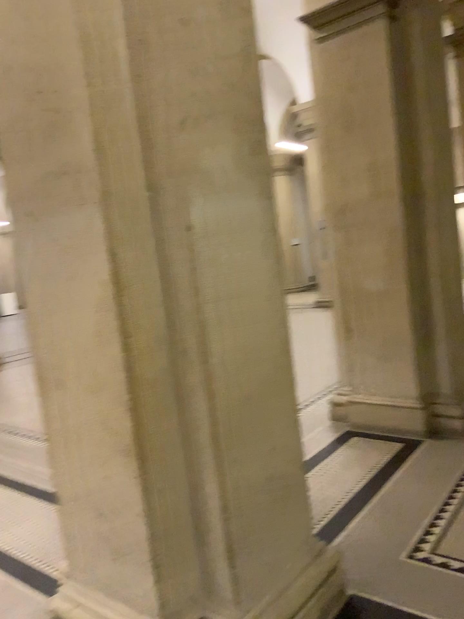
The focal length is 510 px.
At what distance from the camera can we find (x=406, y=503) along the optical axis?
9.48 ft

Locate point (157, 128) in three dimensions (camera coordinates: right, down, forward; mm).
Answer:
(-244, -578, 1656)

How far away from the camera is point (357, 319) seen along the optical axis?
158 inches

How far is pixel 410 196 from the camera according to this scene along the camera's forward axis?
3.78m

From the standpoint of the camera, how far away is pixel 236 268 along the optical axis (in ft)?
6.20

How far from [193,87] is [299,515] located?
1707mm

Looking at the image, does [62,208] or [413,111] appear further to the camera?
[413,111]

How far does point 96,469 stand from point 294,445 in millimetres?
811

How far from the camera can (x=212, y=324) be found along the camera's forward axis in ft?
5.82

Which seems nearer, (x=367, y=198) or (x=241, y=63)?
(x=241, y=63)

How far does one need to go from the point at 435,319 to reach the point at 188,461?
8.64 feet

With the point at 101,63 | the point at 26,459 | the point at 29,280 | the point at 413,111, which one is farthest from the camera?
the point at 26,459

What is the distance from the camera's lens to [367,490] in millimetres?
3082

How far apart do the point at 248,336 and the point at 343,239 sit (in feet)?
7.61

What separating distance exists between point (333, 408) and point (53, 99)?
11.0 feet

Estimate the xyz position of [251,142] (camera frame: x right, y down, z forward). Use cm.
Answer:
(7, -63, 198)

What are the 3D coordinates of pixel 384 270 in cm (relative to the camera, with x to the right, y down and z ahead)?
(113, -27, 383)

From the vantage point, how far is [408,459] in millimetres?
3441

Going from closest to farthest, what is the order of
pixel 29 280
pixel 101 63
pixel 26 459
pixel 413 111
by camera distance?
pixel 101 63 < pixel 29 280 < pixel 413 111 < pixel 26 459

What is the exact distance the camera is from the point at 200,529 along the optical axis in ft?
6.12

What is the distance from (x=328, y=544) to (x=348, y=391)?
1749 mm

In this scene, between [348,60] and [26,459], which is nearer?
[348,60]

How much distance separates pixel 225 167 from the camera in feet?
6.06
